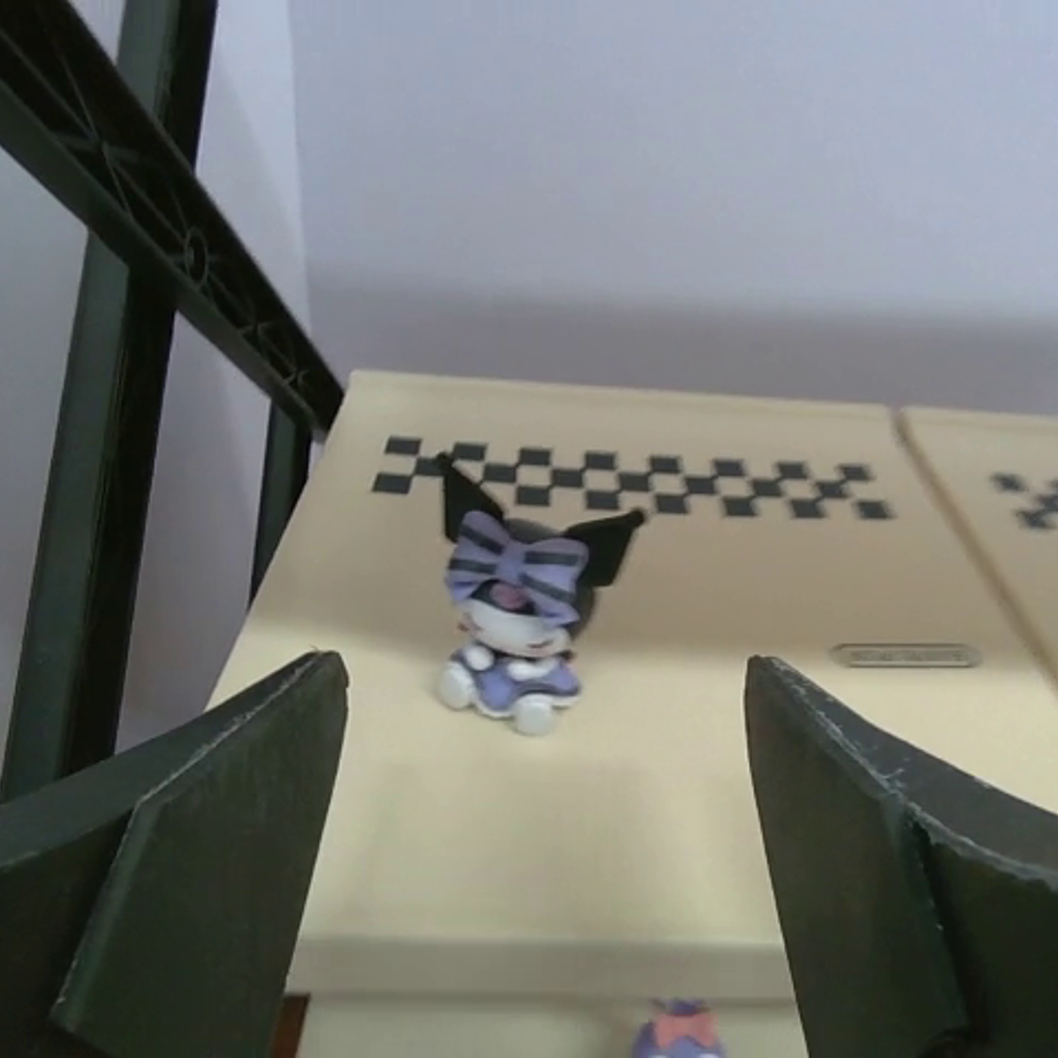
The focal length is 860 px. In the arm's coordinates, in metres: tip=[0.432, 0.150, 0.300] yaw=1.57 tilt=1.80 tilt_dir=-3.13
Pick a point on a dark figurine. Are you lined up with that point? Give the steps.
Dark figurine: at (525, 578)
Where the gripper would land if it went straight down: (534, 876)
Gap right in the picture: about -0.004 m
Gap up in the picture: about 0.043 m
Picture right, in the arm's axes = (cos(yaw), sin(yaw)) = (cos(1.57), sin(1.57)) = (0.001, 1.000)
Picture up, in the arm's axes = (-sin(yaw), cos(yaw)) = (-1.000, 0.001)
Move = gap right * picture right + gap up * picture up = -0.004 * (0.001, 1.000) + 0.043 * (-1.000, 0.001) = (-0.043, -0.004) m
Goal = tip + move = (0.432, 0.150) + (-0.043, -0.004) = (0.389, 0.146) m
Distance to move = sqrt((-0.043)^2 + (-0.004)^2) = 0.043 m
Lined up (within 0.02 m)? 0.043 >= 0.02, so no
